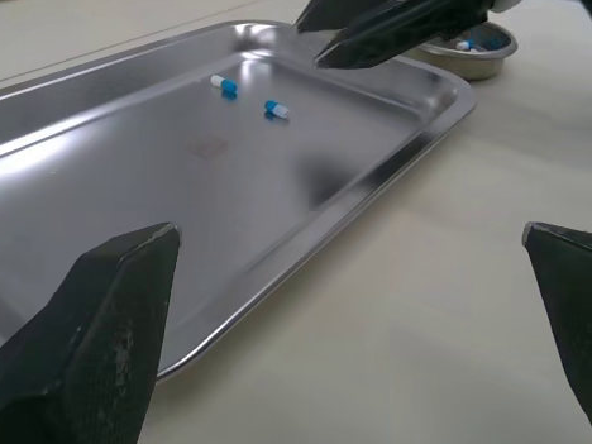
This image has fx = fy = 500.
which is deeper the spot at pixel (x=42, y=8) or the spot at pixel (x=28, y=163) spot at pixel (x=42, y=8)
I need to know which is nearer the camera, the spot at pixel (x=333, y=109) or the spot at pixel (x=414, y=321). spot at pixel (x=414, y=321)
Give me the depth of the spot at pixel (x=38, y=148). (Unit: centimeters) 27.6
Range to the spot at pixel (x=358, y=256) (centimeters)? 22.1
What's the camera's distance to the spot at pixel (x=401, y=242) (centimeters)? 22.9
